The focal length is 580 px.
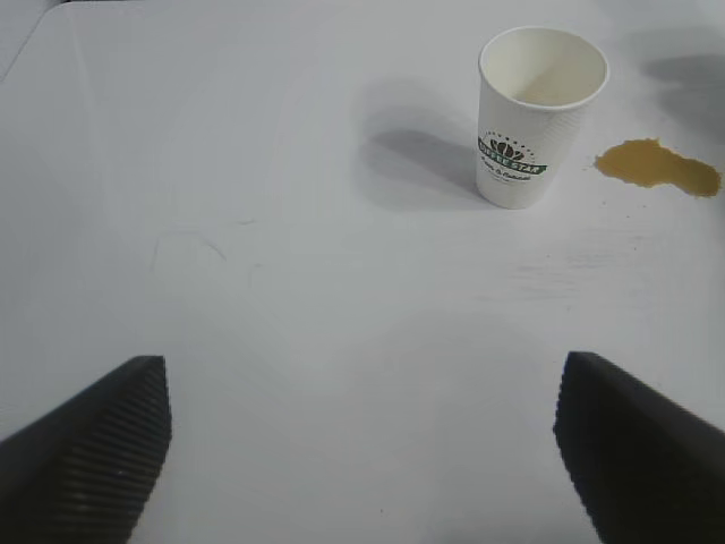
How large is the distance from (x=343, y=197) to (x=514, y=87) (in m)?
0.163

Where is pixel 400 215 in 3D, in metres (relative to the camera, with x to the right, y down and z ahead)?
(0.026, -0.034, 0.481)

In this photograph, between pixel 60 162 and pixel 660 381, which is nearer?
pixel 660 381

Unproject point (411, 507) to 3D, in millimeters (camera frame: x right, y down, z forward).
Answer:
(25, 151, 353)

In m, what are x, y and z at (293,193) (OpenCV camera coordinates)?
(-0.064, -0.054, 0.497)

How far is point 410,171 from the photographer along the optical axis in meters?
0.509

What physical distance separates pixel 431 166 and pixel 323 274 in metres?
0.143

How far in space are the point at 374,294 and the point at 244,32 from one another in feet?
1.163

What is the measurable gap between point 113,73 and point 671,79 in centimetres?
54.8

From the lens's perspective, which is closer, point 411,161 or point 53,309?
point 53,309

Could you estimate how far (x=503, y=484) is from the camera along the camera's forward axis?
0.359 m

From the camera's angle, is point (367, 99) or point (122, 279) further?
point (367, 99)

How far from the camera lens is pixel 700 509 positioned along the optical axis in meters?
0.076

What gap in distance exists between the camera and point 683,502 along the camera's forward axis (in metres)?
0.080

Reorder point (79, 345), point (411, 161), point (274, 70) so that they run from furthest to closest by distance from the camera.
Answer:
point (274, 70) → point (411, 161) → point (79, 345)

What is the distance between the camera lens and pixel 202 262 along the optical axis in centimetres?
45.9

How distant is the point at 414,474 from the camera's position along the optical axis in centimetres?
36.4

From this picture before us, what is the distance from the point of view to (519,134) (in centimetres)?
39.5

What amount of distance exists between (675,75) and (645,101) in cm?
5.3

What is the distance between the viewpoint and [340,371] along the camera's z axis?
40.4 cm

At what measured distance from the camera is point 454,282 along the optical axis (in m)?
0.443

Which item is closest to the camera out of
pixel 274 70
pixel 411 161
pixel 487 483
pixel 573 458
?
pixel 573 458

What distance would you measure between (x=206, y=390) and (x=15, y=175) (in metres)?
0.282
